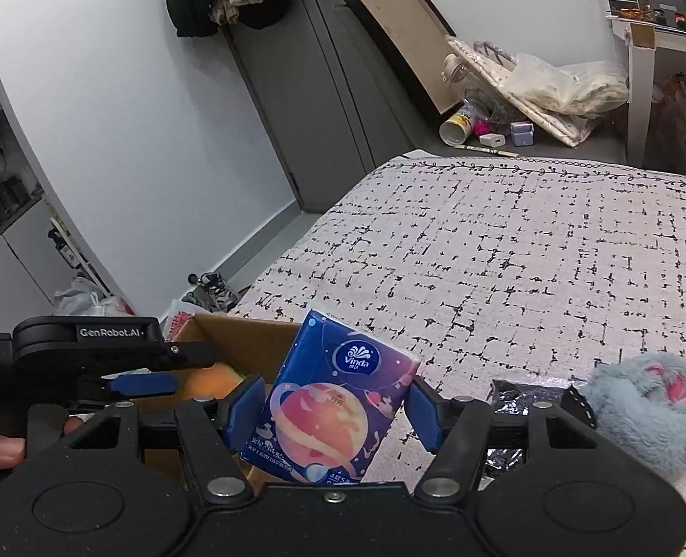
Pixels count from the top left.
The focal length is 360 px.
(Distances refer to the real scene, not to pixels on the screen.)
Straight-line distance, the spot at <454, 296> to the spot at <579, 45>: 854 mm.
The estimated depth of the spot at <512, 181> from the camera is 480 mm.
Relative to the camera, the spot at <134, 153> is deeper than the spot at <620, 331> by 872 mm.
